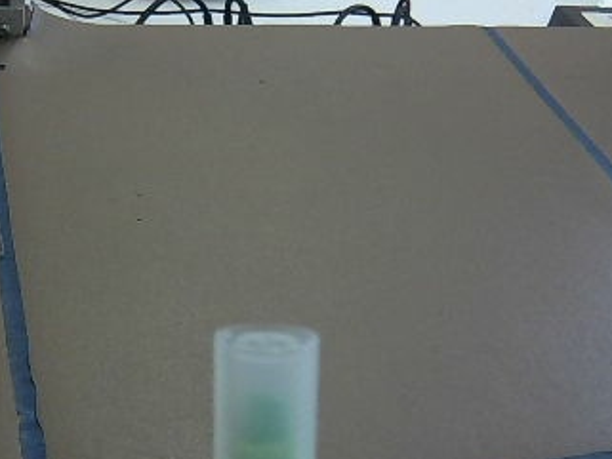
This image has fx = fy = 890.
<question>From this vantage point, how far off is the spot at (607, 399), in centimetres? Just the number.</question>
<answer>45.6</answer>
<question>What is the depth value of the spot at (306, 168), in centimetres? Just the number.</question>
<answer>55.1</answer>
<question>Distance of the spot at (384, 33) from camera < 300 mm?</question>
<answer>no</answer>
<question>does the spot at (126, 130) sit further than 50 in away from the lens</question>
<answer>no</answer>
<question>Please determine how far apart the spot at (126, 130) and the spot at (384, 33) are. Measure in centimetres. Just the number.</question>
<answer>25.5</answer>
